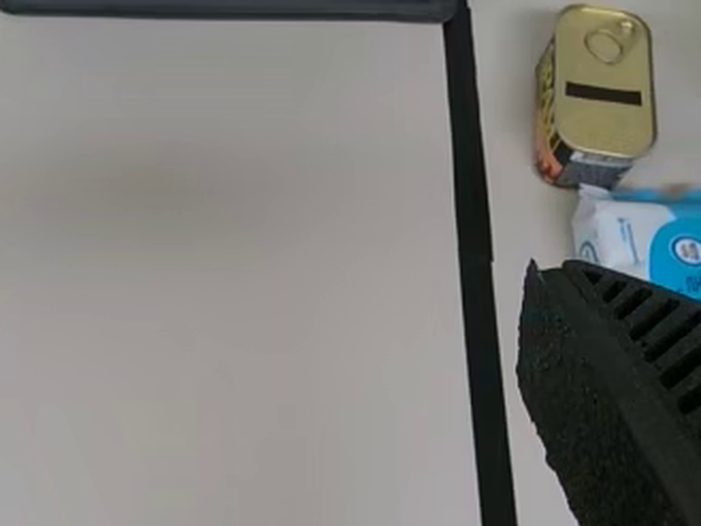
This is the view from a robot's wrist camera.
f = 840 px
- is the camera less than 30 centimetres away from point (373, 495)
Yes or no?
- No.
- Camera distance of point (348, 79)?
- 52.3 centimetres.
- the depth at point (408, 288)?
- 47.1 centimetres.
